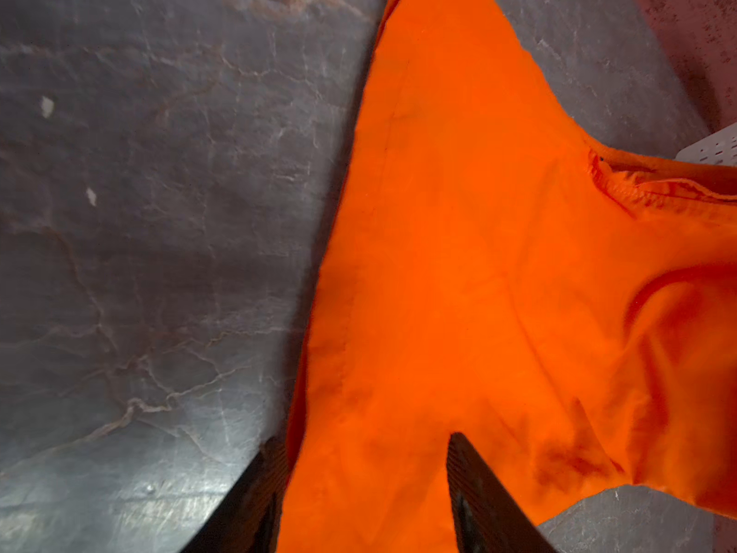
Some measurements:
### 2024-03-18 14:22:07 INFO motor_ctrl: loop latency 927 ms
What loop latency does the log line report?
927 ms

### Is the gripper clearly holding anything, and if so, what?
No, its fingers look open

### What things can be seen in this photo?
Orange cloth, cracked grey floor, black gripper fingers, part of a white perforated object, reddish surface

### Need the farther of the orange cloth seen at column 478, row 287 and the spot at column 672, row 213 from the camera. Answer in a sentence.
Of the orange cloth seen at column 478, row 287 and the spot at column 672, row 213, the more remote from the camera is the spot at column 672, row 213.

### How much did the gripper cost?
Can't tell from the photo

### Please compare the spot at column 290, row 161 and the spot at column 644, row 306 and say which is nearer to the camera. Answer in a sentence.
Comparing how far the spot at column 290, row 161 and the spot at column 644, row 306 are from the camera, the nearer is the spot at column 290, row 161.

